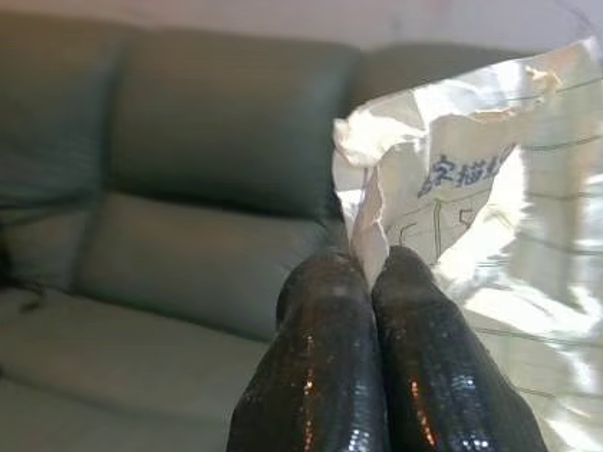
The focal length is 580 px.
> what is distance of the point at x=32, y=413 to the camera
833 millimetres
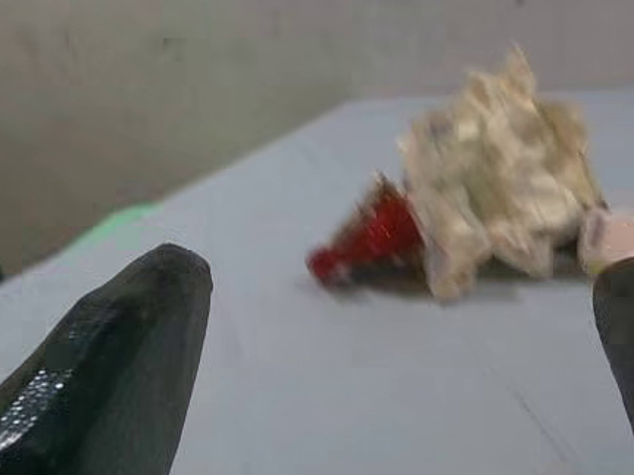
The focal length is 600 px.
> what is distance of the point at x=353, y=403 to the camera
257 millimetres
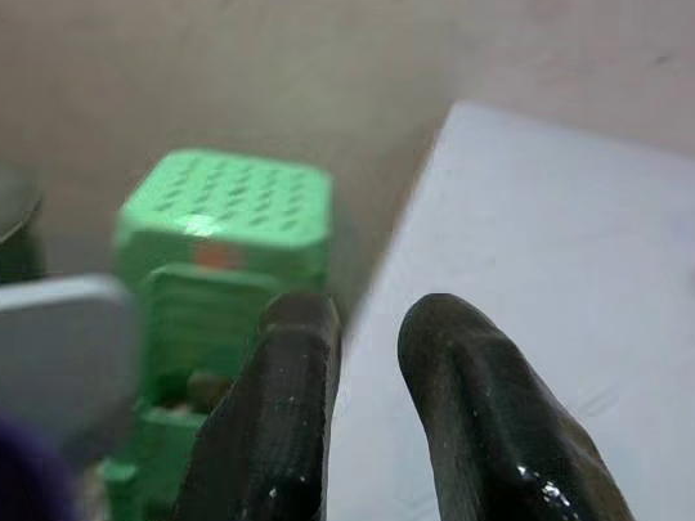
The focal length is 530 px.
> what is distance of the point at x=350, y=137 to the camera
883 millimetres
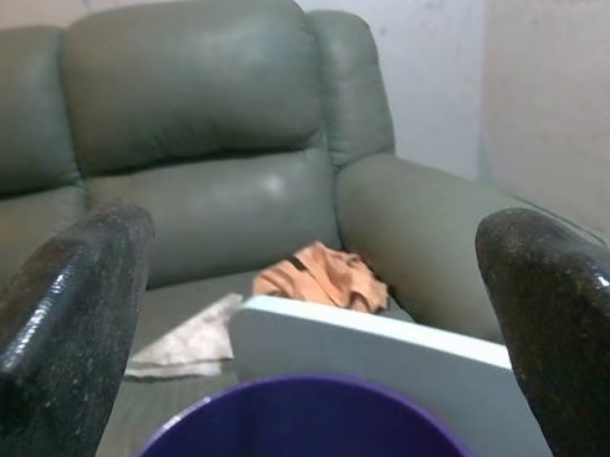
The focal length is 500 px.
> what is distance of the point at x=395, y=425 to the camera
464 millimetres
